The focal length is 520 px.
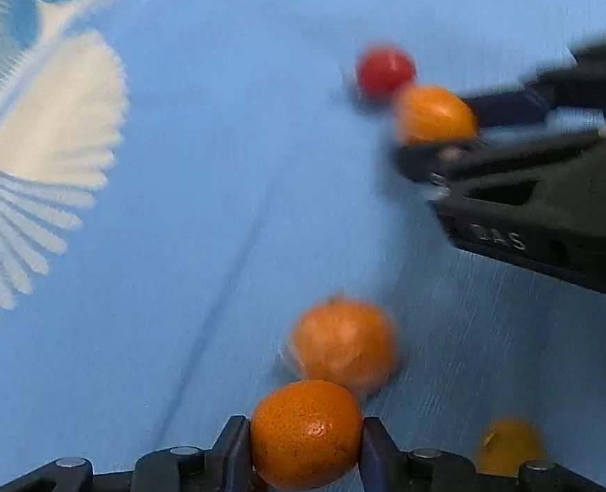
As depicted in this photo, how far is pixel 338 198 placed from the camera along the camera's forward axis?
0.734 feet

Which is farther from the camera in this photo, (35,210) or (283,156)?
(35,210)

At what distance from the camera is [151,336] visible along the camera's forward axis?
0.220 m

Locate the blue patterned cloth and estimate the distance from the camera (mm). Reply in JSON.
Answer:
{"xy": [184, 228], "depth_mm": 241}

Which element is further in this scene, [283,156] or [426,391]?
[283,156]

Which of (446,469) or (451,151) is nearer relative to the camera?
(446,469)

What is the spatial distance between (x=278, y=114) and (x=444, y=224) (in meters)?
0.131

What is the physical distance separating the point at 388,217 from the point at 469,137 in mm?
47

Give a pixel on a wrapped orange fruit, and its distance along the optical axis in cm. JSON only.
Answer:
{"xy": [343, 344], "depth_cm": 16.7}

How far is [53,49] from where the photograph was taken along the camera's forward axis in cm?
35.9

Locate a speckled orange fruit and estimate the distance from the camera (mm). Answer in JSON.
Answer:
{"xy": [306, 435], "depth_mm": 131}

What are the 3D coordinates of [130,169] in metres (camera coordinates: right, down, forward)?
(-0.093, -0.043, 0.270)

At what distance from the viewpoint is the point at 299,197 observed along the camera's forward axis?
23.0cm

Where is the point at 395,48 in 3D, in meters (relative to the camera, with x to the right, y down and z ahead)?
(0.044, -0.097, 0.238)

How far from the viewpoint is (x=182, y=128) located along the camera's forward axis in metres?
0.272

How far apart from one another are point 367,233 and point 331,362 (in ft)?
0.211

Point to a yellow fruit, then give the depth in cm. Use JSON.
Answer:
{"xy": [509, 446], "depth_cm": 15.7}

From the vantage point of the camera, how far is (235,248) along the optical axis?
227mm

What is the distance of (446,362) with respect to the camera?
0.180 m

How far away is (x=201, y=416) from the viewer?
19.7 centimetres

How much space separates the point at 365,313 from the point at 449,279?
4.3 centimetres
